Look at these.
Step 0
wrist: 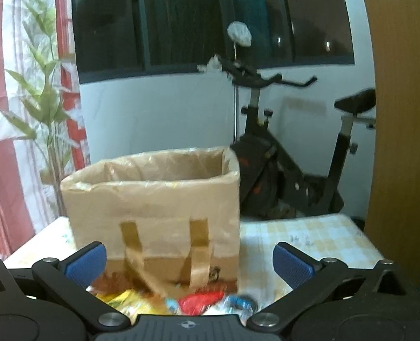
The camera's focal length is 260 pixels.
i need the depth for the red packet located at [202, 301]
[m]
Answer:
It's 0.386 m away.
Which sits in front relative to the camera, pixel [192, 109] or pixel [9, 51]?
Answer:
Pixel [9, 51] is nearer the lens.
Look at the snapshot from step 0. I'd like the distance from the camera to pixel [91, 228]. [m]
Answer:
Around 0.383 m.
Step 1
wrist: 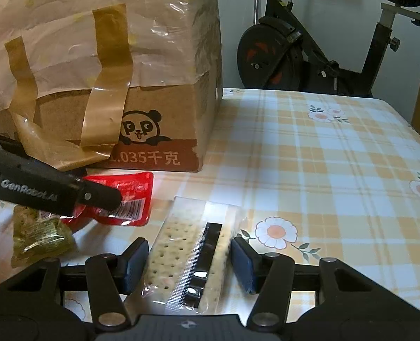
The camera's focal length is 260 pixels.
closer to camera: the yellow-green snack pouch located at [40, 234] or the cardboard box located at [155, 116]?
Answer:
The yellow-green snack pouch is in front.
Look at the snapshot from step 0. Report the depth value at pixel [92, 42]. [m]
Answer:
The depth is 1.281 m.
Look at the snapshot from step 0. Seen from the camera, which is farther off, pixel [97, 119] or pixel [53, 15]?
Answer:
Pixel [97, 119] is the more distant one.
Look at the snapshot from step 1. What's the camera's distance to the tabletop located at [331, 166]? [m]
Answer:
I'd estimate 0.233 m.
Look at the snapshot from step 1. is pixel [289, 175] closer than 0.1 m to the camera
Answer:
no
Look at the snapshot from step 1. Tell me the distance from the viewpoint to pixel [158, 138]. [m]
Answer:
Maybe 0.220 m.
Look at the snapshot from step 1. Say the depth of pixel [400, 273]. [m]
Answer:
Close to 0.129 m.
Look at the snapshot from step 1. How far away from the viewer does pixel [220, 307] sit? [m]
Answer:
Roughly 0.120 m from the viewpoint.
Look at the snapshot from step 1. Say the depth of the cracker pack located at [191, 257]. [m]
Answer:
About 0.124 m from the camera.
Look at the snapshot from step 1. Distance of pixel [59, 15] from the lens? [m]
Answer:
Its depth is about 0.156 m.
